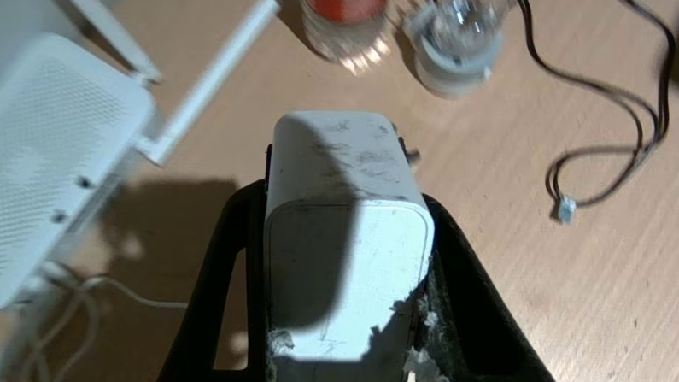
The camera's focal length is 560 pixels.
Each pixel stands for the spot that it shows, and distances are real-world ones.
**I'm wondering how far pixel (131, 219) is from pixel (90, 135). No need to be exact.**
0.07 m

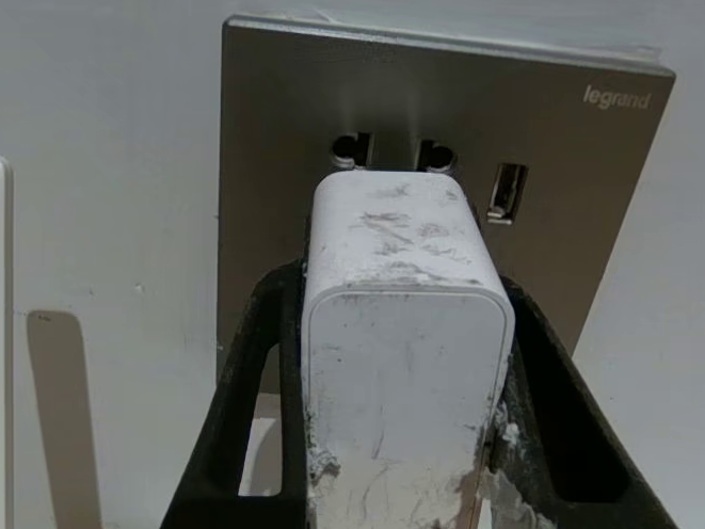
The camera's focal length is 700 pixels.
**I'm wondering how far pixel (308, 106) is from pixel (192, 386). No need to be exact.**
0.09 m

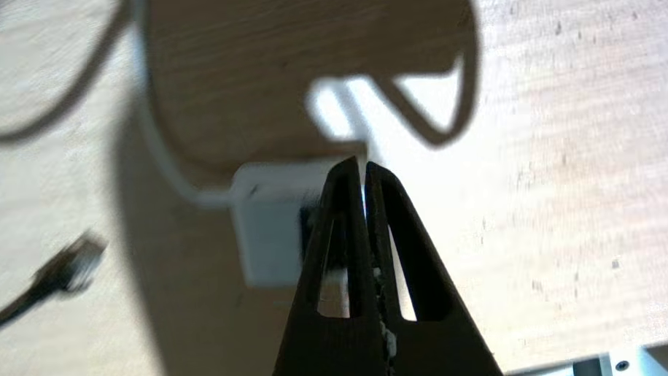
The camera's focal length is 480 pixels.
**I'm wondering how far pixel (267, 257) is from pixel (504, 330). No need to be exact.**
0.14 m

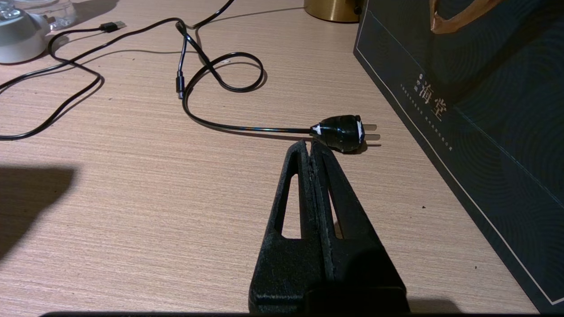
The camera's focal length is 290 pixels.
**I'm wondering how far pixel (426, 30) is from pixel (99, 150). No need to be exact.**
0.29 m

